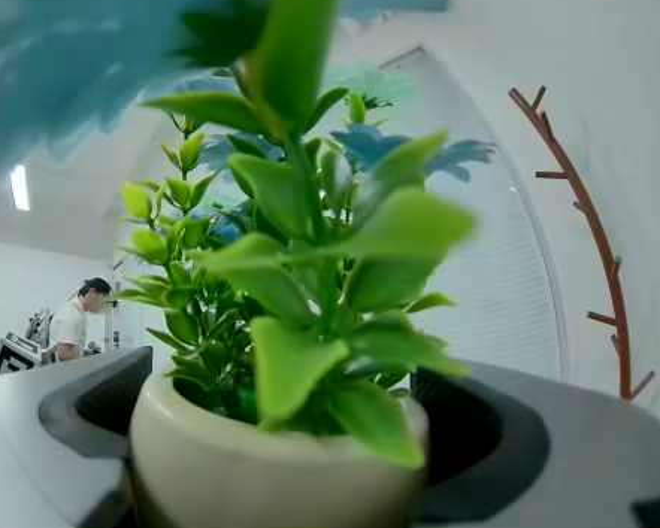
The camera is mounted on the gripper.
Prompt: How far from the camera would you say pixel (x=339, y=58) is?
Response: 33.7 in.

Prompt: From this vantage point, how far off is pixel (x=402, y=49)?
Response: 27.9 in.

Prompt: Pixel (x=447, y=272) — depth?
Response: 26.8 in.

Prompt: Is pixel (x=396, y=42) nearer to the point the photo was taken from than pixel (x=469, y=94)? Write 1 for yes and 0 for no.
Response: 0

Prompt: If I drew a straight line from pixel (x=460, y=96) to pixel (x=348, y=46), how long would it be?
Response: 24.5 in.

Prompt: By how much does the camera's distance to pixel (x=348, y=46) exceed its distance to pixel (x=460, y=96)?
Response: 7.6 in.

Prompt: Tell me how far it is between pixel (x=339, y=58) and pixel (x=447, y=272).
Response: 41.9 in.

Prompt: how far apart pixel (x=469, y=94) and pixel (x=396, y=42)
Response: 16.7 in.

